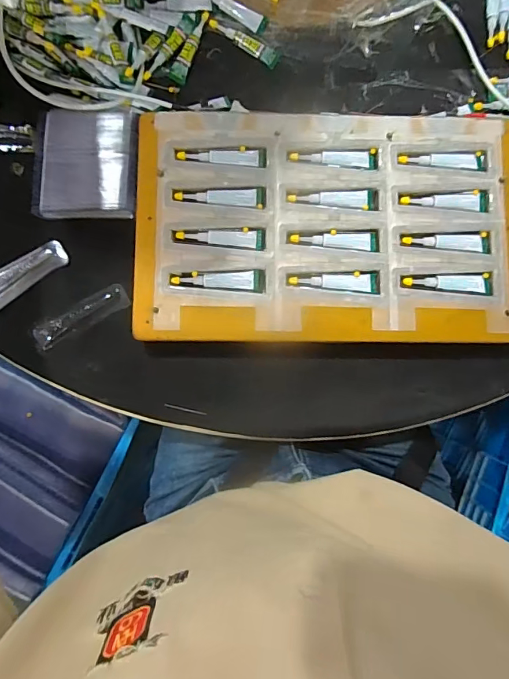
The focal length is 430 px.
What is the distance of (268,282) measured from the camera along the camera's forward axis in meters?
0.41

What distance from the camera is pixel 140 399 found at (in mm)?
448

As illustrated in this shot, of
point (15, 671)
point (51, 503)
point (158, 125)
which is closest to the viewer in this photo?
point (15, 671)

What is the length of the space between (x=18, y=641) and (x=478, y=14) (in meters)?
0.66

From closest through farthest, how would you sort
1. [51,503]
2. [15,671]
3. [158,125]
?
[15,671], [158,125], [51,503]

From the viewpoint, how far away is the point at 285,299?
410 millimetres

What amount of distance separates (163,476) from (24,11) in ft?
1.72

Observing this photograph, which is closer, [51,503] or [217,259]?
[217,259]

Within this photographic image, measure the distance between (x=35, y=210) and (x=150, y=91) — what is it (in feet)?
0.57

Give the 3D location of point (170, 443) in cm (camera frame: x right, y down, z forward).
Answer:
(-10.0, 12.3, 53.7)

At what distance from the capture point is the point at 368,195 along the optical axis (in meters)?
0.41

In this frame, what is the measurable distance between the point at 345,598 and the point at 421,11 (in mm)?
561

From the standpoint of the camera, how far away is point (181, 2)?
441 mm

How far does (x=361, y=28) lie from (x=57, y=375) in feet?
1.62

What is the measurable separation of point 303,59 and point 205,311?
0.30 m

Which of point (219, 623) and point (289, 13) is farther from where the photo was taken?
point (289, 13)

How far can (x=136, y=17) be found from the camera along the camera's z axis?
1.434 feet

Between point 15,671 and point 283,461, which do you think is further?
point 283,461

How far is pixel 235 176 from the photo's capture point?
1.361ft

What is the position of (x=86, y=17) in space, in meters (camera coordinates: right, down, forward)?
(-0.177, -0.340, 0.434)

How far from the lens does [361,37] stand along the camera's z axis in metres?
0.45

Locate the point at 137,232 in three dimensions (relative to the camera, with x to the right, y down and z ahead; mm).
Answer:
(-112, -103, 410)

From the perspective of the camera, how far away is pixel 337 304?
409 mm
